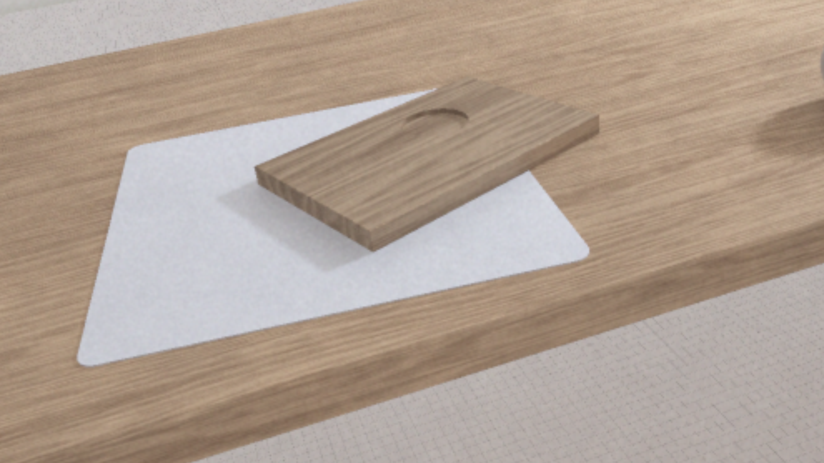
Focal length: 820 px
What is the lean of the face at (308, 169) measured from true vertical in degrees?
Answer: 90°
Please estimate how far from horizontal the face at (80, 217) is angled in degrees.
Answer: 0°
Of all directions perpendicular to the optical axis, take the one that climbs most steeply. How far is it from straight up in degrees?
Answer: 31°
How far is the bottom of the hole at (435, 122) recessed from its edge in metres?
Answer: 0.004 m
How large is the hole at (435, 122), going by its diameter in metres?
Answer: 0.047 m
